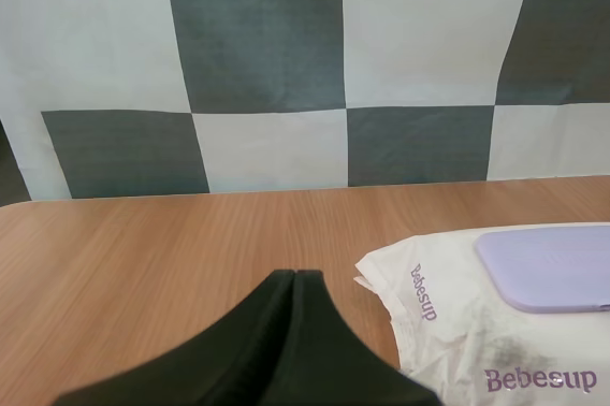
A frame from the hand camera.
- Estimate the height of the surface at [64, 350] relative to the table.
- 0.0 centimetres
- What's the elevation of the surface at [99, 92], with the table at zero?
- 11.1 centimetres
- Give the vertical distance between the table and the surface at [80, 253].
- 0.0 centimetres
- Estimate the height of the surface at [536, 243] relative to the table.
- 7.8 centimetres
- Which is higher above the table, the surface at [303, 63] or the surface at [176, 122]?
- the surface at [303, 63]
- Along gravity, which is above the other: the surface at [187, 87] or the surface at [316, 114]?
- the surface at [187, 87]
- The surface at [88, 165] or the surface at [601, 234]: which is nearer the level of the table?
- the surface at [88, 165]
